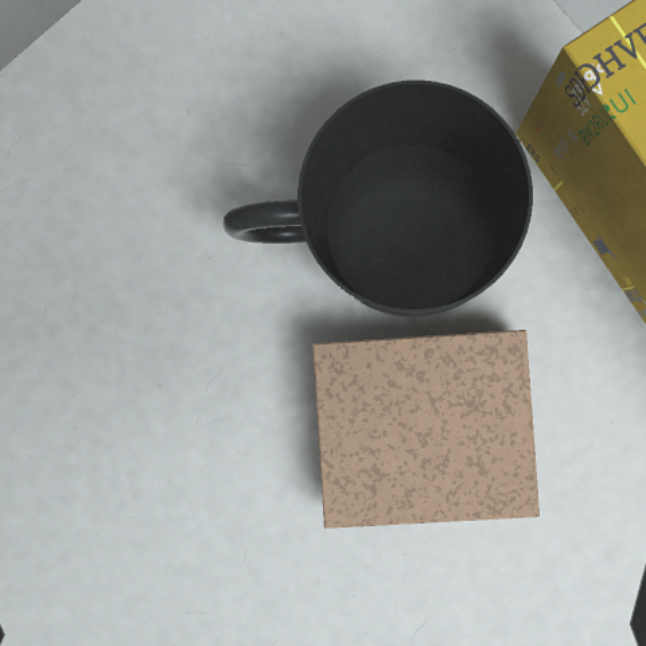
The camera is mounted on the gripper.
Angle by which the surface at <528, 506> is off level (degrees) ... 0 degrees
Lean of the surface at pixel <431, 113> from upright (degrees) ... 1 degree
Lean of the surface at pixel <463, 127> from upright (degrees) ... 1 degree
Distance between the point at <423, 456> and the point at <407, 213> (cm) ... 11cm
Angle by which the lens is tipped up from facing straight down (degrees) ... 7 degrees
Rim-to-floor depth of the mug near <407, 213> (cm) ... 7cm
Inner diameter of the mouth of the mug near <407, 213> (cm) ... 8cm
